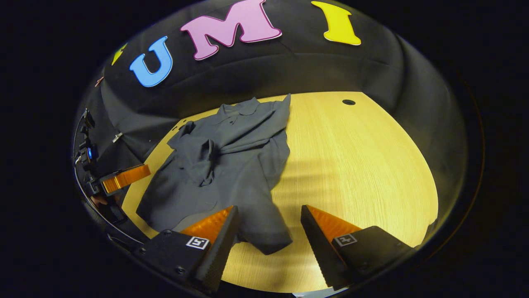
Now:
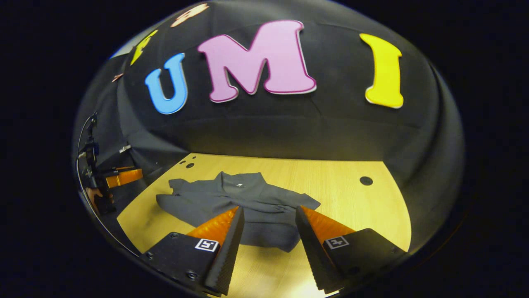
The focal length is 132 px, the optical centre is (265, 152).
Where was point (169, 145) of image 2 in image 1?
[158, 119]
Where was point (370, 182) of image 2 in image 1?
[353, 103]
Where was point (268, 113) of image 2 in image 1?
[246, 58]
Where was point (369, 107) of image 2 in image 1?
[331, 44]
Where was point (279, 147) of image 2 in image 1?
[262, 87]
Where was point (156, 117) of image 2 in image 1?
[142, 96]
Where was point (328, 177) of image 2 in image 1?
[311, 102]
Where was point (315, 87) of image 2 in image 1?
[281, 34]
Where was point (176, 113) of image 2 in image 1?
[163, 81]
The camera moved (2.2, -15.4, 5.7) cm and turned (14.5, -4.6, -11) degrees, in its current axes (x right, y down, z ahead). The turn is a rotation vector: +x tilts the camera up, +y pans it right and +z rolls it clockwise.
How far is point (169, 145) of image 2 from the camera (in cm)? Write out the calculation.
Match in image 1: (158, 119)
Lens distortion: too large to triangulate
Depth by eye ~ 73.7 cm
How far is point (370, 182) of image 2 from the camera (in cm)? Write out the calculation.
Match in image 1: (353, 103)
Lens distortion: too large to triangulate
Depth by eye ~ 33.5 cm
